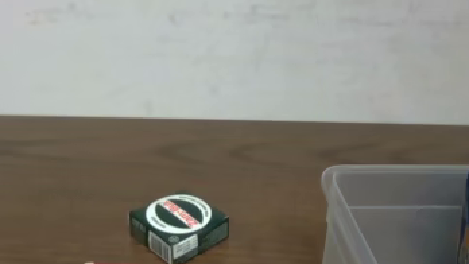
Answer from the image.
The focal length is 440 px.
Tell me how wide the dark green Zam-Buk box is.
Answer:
To fit around the dark green Zam-Buk box, the fingers should spread 0.069 metres.
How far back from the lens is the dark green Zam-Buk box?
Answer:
The camera is separated from the dark green Zam-Buk box by 0.363 metres.
